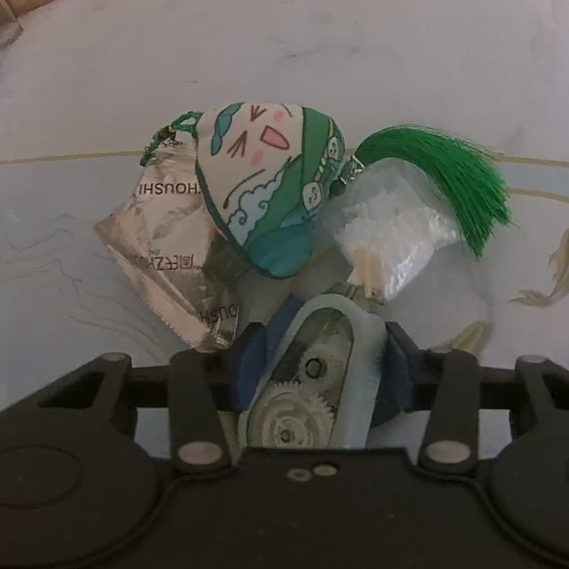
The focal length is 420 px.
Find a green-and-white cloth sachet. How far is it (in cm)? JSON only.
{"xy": [272, 192], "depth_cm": 15.4}
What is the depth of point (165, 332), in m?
0.19
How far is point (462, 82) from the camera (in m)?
0.24
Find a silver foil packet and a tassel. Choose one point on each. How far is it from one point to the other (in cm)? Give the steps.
Silver foil packet: at (166, 254), depth ≈ 17.4 cm
Tassel: at (447, 182), depth ≈ 17.2 cm
Offset in the image plane ≈ 12.5 cm
Depth offset = 17.4 - 17.2 = 0.2 cm
Total distance = sqrt(offset in the image plane^2 + depth offset^2) = sqrt(12.5^2 + 0.2^2) = 12.5 cm
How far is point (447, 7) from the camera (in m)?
0.28
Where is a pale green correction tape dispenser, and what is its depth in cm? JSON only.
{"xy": [317, 379], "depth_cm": 12.8}
